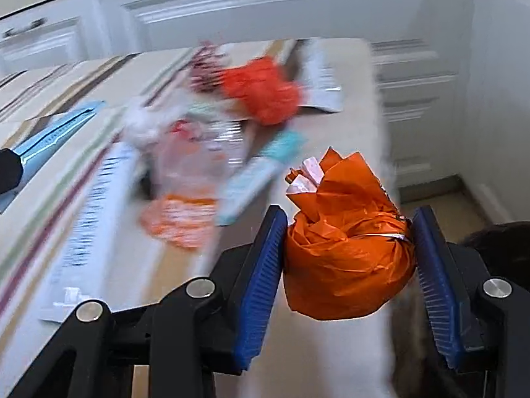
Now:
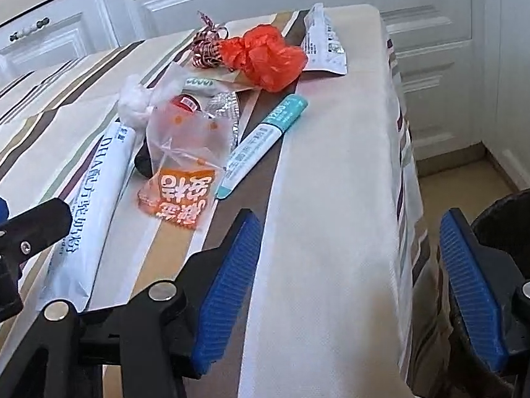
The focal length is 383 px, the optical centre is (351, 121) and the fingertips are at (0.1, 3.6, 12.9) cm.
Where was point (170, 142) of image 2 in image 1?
[175, 169]
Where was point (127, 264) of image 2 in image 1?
[133, 281]
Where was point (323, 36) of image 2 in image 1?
[320, 72]
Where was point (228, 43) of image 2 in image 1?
[230, 73]
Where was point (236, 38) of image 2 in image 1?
[237, 69]
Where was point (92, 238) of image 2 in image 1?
[101, 254]
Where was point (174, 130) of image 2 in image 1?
[178, 157]
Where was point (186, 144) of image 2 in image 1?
[189, 171]
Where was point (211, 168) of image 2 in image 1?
[213, 197]
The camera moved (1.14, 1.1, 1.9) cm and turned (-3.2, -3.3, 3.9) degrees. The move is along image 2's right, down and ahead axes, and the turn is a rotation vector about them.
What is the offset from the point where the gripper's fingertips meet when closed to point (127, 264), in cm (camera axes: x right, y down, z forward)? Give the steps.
Same point in image 1: (133, 281)
Lens distortion: large, but it mostly cancels out here
Corrected for the turn = (133, 281) rotated by (3.2, 3.3, -3.9) degrees = (176, 265)
Shift in x = 176 - 127 = 49 px
Pixels from centre = 176 - 351 = -175 px
Depth = (focal length * move right - pixels from centre * move ahead) / shift = (383 * 1.14 - (-175) * 1.9) / 49 = (436.62 - (-332.5)) / 49 = 769.12 / 49 = 15.7 cm
Right of the camera ~ -11.2 cm
Down from the camera ~ 7.1 cm
Offset = (right, down, depth) - fingertips = (-11.2, 7.1, 15.7) - (0.1, 3.6, 12.9) = (-11.3, 3.5, 2.8) cm
Would closing now pinch that exact spot? no
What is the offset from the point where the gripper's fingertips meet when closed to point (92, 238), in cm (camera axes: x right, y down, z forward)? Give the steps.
Same point in image 1: (101, 254)
Lens distortion: too large to triangulate
Depth by eye ~ 15.4 cm
Right of the camera ~ -13.1 cm
Down from the camera ~ 5.9 cm
Offset = (right, down, depth) - fingertips = (-13.1, 5.9, 15.4) - (0.1, 3.6, 12.9) = (-13.2, 2.3, 2.5) cm
Would closing now pinch that exact spot? no
